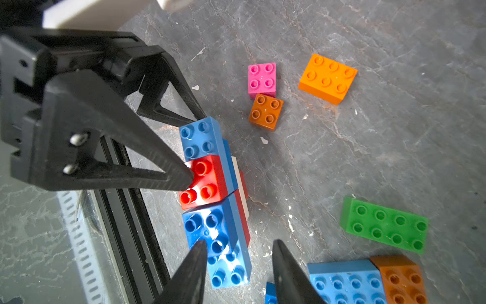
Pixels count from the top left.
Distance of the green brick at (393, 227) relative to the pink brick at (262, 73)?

~19.4cm

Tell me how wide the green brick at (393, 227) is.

I'd estimate 3.0cm.

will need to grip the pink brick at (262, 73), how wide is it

I'd put it at 3.2cm.

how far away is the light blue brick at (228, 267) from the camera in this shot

13.0cm.

